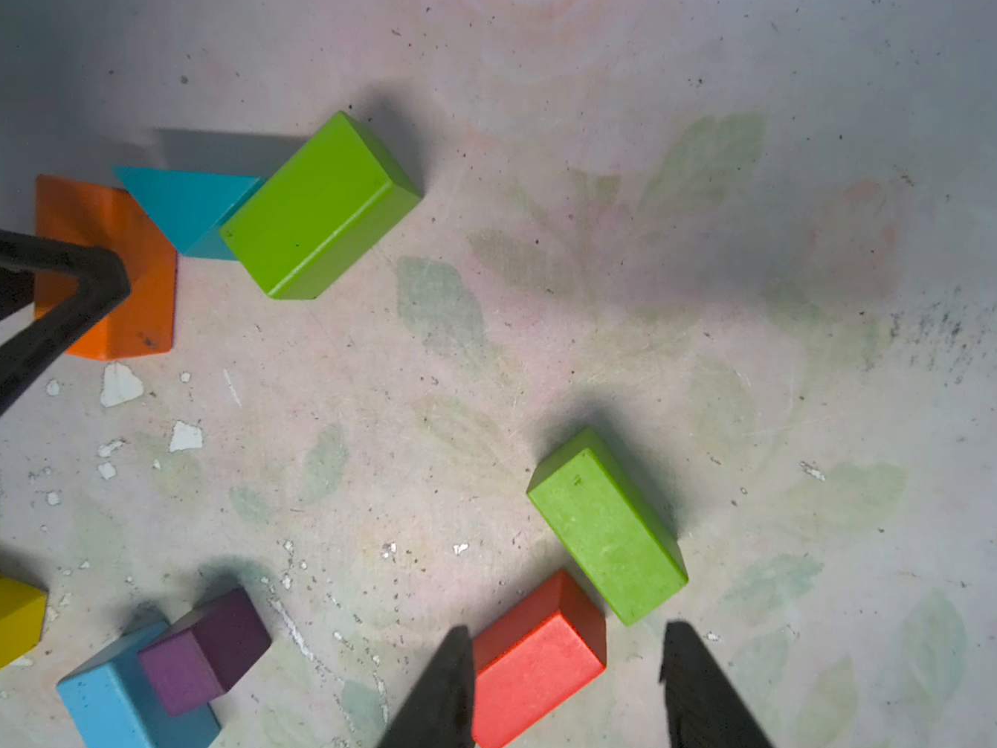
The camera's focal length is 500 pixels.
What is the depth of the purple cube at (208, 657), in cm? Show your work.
Actual size ≈ 3.3 cm
Edge pixels: (185, 616), (228, 690)
Apparent size = sqrt((228 - 185)^2 + (690 - 616)^2) = 86 px
Depth = focal length * actual size / apparent size = 500 * 3.3 / 86 = 19.2 cm
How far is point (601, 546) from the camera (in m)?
0.183
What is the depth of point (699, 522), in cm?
21.1
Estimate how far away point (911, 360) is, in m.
0.198
